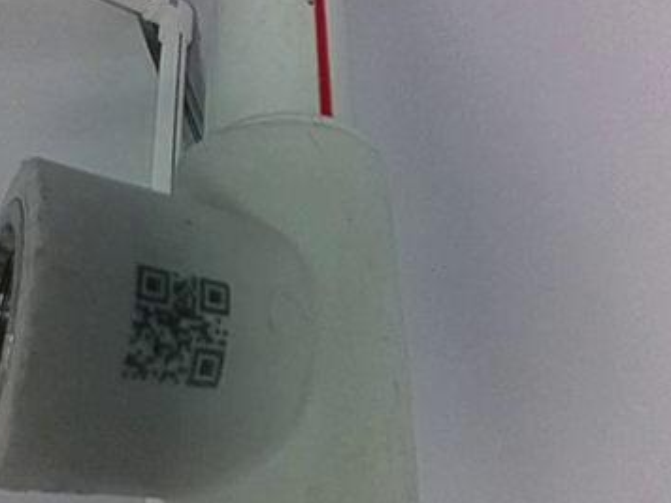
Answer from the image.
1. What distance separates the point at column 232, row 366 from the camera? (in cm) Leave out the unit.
6.4
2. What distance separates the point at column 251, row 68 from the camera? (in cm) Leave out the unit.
9.3
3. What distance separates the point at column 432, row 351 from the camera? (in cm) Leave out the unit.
55.0
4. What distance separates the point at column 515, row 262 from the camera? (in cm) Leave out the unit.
48.7
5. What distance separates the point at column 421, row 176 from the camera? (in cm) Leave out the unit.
51.9
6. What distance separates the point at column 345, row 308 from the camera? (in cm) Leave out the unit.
7.8
